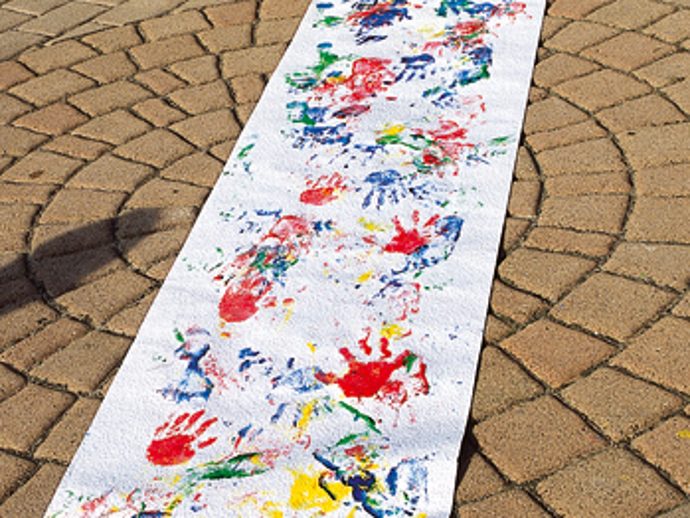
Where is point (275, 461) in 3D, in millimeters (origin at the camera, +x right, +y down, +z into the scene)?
(-134, 392, 2511)

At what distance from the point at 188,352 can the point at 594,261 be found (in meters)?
0.95

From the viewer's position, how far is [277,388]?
2.70 meters

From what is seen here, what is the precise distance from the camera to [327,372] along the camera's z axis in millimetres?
2733

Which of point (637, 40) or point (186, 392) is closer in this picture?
point (186, 392)

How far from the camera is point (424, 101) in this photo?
12.2 ft

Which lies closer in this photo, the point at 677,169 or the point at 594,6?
the point at 677,169

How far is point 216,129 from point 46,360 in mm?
1068

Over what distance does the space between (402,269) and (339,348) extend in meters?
0.32

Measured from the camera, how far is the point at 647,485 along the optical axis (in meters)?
2.36

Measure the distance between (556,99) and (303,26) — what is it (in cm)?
101

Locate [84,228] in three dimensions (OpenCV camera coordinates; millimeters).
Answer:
(-672, -79, 3310)

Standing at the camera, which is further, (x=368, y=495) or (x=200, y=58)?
(x=200, y=58)

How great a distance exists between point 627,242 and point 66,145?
1659mm

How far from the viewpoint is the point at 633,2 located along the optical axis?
419cm

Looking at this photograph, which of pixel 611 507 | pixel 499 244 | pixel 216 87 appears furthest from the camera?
pixel 216 87

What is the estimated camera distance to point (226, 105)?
151 inches

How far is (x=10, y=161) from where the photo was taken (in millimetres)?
3675

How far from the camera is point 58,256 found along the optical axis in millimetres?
3216

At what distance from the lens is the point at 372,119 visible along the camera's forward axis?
3.66 metres

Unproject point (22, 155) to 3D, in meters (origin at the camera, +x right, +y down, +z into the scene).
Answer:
(-0.93, -0.30, 3.70)

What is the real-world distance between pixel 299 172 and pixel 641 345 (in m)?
1.13

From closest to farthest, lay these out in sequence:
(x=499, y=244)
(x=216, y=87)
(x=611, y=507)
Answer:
(x=611, y=507), (x=499, y=244), (x=216, y=87)
